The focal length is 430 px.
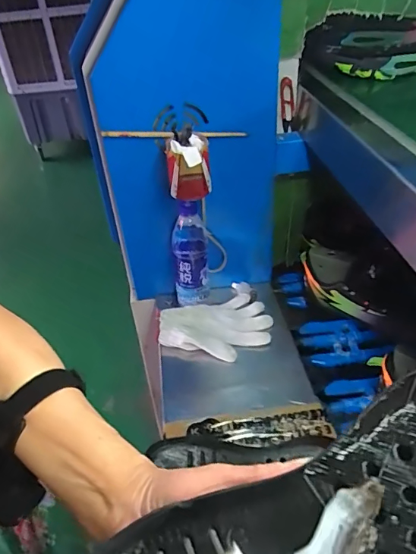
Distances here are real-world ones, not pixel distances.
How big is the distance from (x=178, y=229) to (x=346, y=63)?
385mm

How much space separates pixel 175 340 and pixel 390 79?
550mm

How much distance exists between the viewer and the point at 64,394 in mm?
340

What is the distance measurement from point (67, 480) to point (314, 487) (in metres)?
0.167

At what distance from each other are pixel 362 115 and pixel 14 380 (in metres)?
0.517

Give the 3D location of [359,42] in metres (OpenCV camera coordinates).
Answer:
(0.284, -0.442, 0.792)

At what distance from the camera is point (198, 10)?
64.3 cm

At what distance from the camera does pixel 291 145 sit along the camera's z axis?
0.722 metres

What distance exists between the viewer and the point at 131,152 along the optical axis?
0.684 meters

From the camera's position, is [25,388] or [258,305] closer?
[25,388]

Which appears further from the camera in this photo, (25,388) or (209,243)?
(209,243)

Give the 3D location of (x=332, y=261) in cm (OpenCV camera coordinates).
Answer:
(22.4, -3.1, 80.2)

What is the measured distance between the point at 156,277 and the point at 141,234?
0.312 feet

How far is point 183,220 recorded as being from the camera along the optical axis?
737mm

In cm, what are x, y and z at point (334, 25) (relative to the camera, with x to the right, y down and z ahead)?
(23.8, -47.5, 79.0)

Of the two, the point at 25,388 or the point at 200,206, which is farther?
the point at 200,206

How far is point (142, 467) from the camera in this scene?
1.002ft

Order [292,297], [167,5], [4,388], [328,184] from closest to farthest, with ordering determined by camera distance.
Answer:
[4,388]
[167,5]
[328,184]
[292,297]

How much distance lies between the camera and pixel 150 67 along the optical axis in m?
0.780

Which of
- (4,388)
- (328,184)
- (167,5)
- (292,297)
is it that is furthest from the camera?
(292,297)

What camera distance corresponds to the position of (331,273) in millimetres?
808

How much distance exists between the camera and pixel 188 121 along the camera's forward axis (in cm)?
67.2
